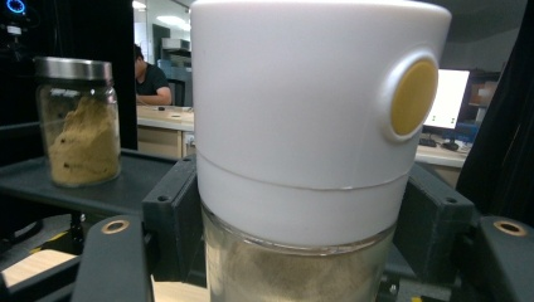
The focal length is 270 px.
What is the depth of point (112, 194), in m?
0.220
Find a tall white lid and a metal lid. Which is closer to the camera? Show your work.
Tall white lid: at (315, 137), depth ≈ 5.4 cm
Metal lid: at (73, 69), depth ≈ 20.9 cm
Compare the depths: 5.4 < 20.9
Closer: tall white lid
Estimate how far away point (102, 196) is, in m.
0.214
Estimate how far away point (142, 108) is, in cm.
202.5
